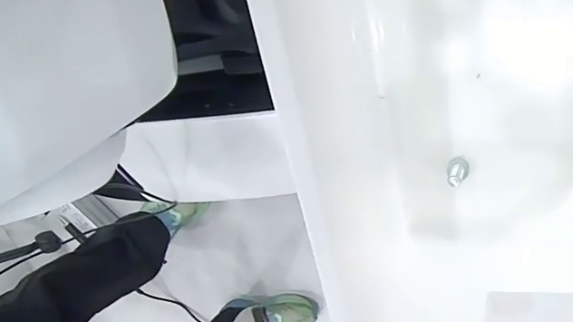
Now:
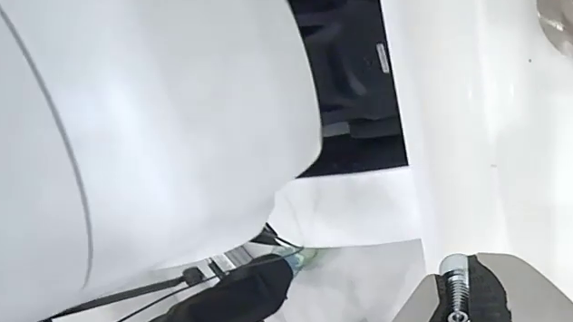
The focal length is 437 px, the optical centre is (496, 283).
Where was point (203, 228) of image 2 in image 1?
[26, 179]
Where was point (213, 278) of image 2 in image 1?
[71, 242]
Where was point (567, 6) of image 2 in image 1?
out of view
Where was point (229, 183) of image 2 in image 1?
[53, 116]
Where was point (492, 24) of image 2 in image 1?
out of view
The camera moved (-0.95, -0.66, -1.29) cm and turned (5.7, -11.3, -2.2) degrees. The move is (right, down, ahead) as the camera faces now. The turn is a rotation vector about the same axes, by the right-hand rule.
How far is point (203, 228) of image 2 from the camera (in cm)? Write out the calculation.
Same point in image 1: (26, 179)
Lens distortion: too large to triangulate
Depth by eye ≈ 25.9 cm
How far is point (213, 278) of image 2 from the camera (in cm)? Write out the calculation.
Same point in image 1: (71, 242)
Lens distortion: too large to triangulate
Depth by eye ≈ 133.0 cm
